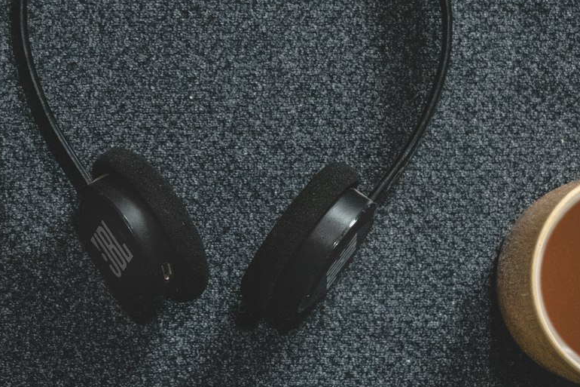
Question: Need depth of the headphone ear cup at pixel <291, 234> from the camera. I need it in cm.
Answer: 41.9

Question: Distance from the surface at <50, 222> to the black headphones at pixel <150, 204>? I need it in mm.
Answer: 69

